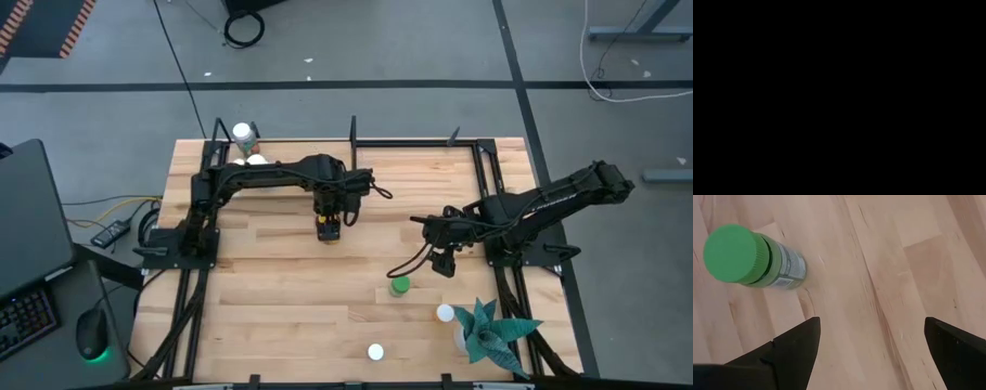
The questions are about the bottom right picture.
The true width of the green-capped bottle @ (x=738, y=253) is 1.7 in.
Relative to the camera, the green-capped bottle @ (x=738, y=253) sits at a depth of 5.3 in.
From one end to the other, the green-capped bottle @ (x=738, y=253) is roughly 3.9 in.
